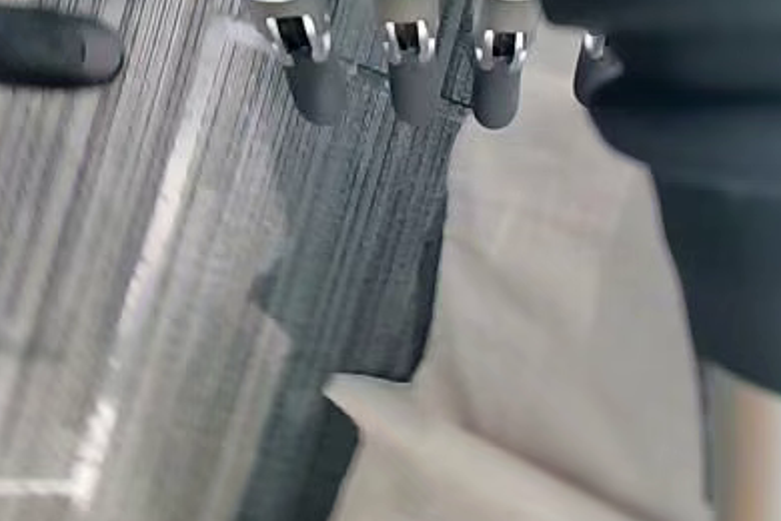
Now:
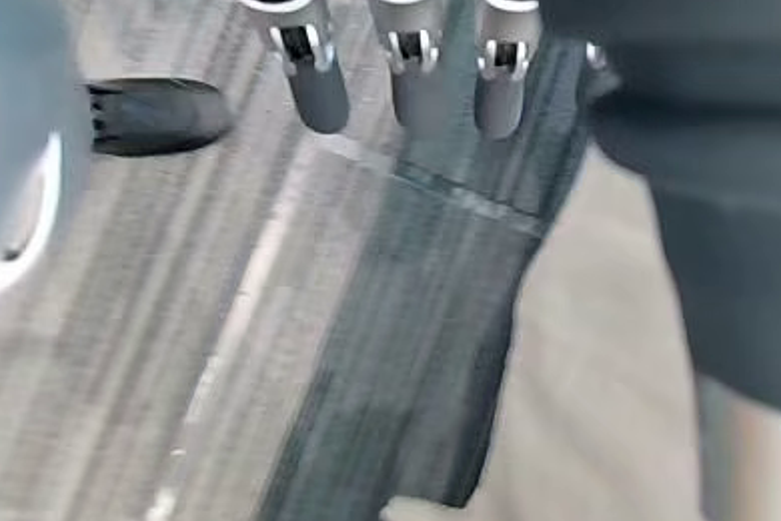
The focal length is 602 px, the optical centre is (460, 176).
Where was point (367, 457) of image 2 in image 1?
[316, 358]
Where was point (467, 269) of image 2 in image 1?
[405, 163]
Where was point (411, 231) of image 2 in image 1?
[341, 125]
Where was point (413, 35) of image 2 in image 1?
on the gripper
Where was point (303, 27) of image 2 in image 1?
on the gripper
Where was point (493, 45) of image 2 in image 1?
on the gripper
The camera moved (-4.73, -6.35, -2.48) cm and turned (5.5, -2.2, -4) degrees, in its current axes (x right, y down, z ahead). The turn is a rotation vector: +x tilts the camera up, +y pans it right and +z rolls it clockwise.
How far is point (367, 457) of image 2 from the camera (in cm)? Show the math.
Same point in image 1: (316, 358)
Lens distortion: small
Without the rotation = (316, 358) rotated by (-5.5, 2.2, 4) degrees = (321, 411)
Disparity in x = 321 − 367 = -46 px
Pixels from centre = 321 − 460 = -139 px
Depth = (focal length × move right − pixels from centre × move ahead) / disparity = (602 × (-4.73) − (-139) × (-2.48)) / (-46) = (-2847.46 − 344.72) / (-46) = -3192.18 / (-46) = 69.4 cm
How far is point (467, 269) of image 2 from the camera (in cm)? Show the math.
Same point in image 1: (405, 163)
Lens distortion: small
Without the rotation = (405, 163) rotated by (-5.5, 2.2, 4) degrees = (427, 218)
Disparity in y = 218 − 269 = -51 px
Pixels from centre = 218 − 176 = 42 px
Depth = (focal length × move down − pixels from centre × move ahead) / disparity = (602 × (-6.35) − 42 × (-2.48)) / (-51) = (-3822.7 − (-104.16)) / (-51) = -3718.54 / (-51) = 72.9 cm
